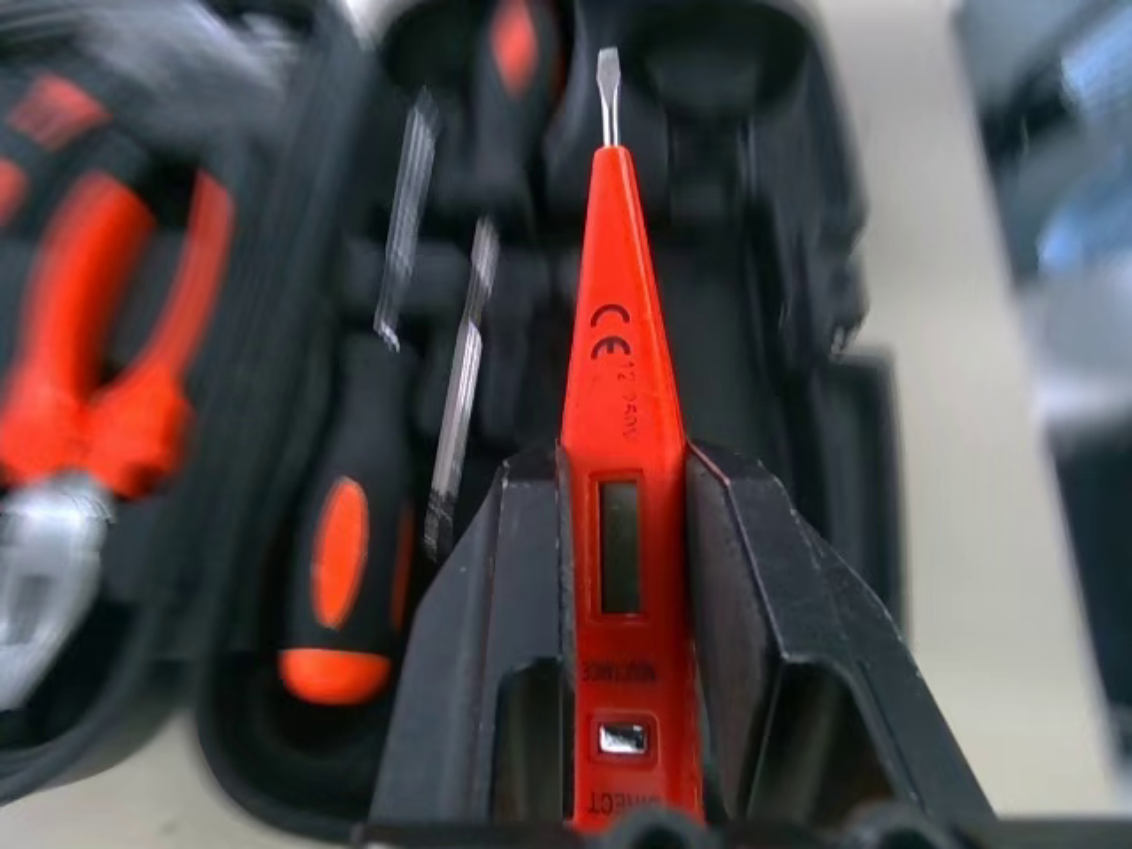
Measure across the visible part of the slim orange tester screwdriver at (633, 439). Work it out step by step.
Physical size ≈ 1.6 cm
Endpoints: (559, 442), (684, 438)
Size in pixels = √((684 − 559)² + (442 − 438)²) = 125 px
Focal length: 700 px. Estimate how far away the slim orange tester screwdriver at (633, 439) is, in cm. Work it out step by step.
Distance from the camera = focal length × physical size ÷ size in pixels = 700 × 1.6 ÷ 125 = 9.0 cm
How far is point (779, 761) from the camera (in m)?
0.062
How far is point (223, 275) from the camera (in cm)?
17.3
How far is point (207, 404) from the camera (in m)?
0.159
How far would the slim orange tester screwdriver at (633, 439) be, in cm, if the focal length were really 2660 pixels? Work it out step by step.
Distance from the camera = focal length × physical size ÷ size in pixels = 2660 × 1.6 ÷ 125 = 34.0 cm
